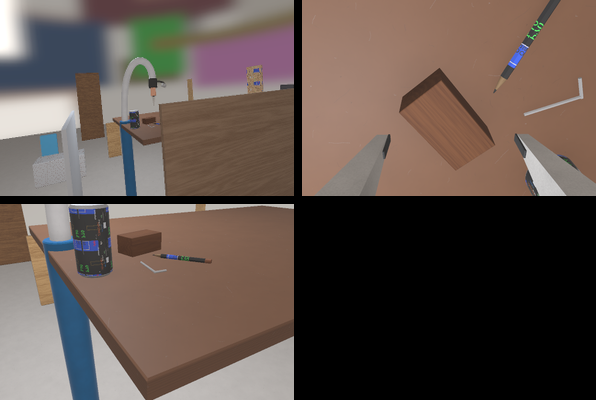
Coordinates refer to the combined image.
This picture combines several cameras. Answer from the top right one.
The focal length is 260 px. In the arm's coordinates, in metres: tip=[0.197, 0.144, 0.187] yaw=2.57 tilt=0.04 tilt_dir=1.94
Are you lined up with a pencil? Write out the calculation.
Pencil: at (527, 42)
Where the gripper would land: (443, 85)
Error right in the image ≈ 0.086 m
Error up in the image ≈ 0.034 m
Image right, in the arm's axes = (cos(yaw), sin(yaw)) = (cos(2.57), sin(2.57)) = (-0.841, 0.541)
Image up, in the arm's axes = (-sin(yaw), cos(yaw)) = (-0.541, -0.841)
Move = error right × image right + error up × image up = 0.086 × (-0.841, 0.541) + 0.034 × (-0.541, -0.841) = (-0.091, 0.018) m
Target = tip + move = (0.197, 0.144) + (-0.091, 0.018) = (0.106, 0.162) m
Length of the move = √((-0.091)² + 0.018²) = 0.093 m
Lined up (within 0.02 m)? 0.093 ≥ 0.02, so no
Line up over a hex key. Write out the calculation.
Hex key: at (560, 102)
Where the gripper would land: (443, 85)
Error right in the image ≈ 0.139 m
Error up in the image ≈ -0.037 m
Image right, in the arm's axes = (cos(yaw), sin(yaw)) = (cos(2.57), sin(2.57)) = (-0.841, 0.541)
Image up, in the arm's axes = (-sin(yaw), cos(yaw)) = (-0.541, -0.841)
Move = error right × image right + error up × image up = 0.139 × (-0.841, 0.541) + (-0.037) × (-0.541, -0.841) = (-0.097, 0.106) m
Target = tip + move = (0.197, 0.144) + (-0.097, 0.106) = (0.100, 0.250) m
Length of the move = √((-0.097)² + 0.106²) = 0.144 m
Lined up already (within 0.02 m)? 0.144 ≥ 0.02, so no
